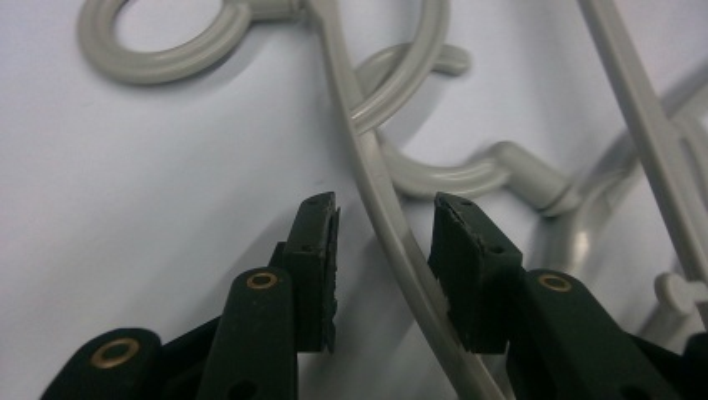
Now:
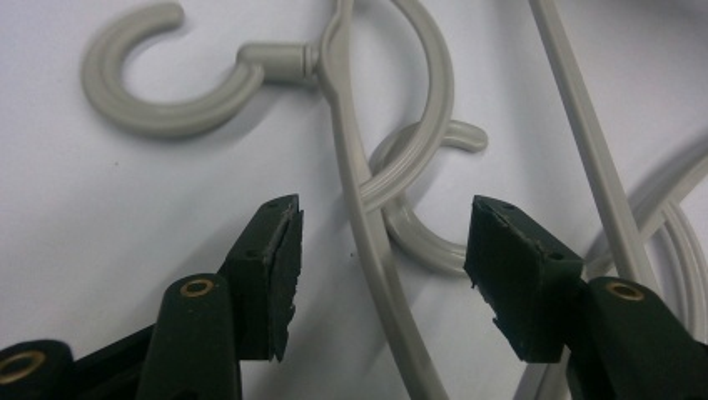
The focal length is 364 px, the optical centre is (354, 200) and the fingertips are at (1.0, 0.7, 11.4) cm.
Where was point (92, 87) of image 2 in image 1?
[89, 46]
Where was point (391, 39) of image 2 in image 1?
out of view
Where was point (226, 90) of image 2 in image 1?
[214, 33]
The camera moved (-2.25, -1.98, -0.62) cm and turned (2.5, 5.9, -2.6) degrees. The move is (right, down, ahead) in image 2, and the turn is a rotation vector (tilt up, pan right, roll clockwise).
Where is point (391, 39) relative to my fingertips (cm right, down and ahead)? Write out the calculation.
In image 1: out of view, so can't triangulate
Estimated depth ≈ 17.1 cm
Right of the camera = (x − centre x) × depth ÷ focal length = (391 − 354) × 17.1 ÷ 364 = 1.7 cm
Down from the camera = (y − centre y) × depth ÷ focal length = (39 − 200) × 17.1 ÷ 364 = -7.6 cm
Offset = (right, down, depth) − fingertips = (1.7, -7.6, 17.1) − (1.0, 0.7, 11.4) = (0.7, -8.3, 5.7) cm
If I closed now, would that point be between the fingertips? no
